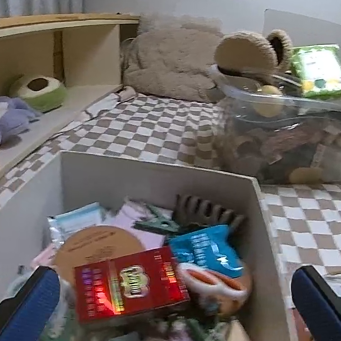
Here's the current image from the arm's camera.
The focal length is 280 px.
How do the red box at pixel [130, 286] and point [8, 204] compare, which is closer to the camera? The red box at pixel [130, 286].
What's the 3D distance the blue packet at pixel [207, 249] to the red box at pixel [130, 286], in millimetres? ~103 millimetres
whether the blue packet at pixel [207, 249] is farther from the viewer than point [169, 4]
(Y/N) N.
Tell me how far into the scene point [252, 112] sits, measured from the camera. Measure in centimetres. Looks like 49.3 centimetres.
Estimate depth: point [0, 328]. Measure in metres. About 0.062 metres from the camera.
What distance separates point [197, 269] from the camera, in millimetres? That's 246 millimetres.
